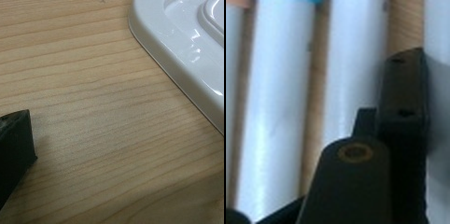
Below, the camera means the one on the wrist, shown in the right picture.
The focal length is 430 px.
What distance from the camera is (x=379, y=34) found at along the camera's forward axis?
0.343 feet

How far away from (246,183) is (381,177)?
5.7 cm

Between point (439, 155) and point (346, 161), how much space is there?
28mm

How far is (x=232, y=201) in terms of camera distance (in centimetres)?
12.7

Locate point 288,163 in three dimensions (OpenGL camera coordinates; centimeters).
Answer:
(-1.2, -1.3, -11.3)

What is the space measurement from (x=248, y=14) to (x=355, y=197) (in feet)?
0.253

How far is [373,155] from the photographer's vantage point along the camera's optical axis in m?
0.070

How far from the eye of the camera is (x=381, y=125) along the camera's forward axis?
7.2 cm

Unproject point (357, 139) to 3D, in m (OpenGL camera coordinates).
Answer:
(0.004, -0.005, -0.073)

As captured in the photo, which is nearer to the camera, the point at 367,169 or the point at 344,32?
the point at 367,169

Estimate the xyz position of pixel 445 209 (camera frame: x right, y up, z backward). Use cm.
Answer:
(2.2, -2.0, -8.9)

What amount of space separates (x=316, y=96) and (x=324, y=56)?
11 mm

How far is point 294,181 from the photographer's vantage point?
11.5 cm

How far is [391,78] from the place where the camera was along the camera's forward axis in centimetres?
8.3

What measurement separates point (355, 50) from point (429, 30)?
0.022 metres

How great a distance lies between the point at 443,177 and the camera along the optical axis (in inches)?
3.50

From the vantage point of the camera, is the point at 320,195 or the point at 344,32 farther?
the point at 344,32

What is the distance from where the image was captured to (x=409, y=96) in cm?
7.7

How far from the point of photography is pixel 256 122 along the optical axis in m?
0.112
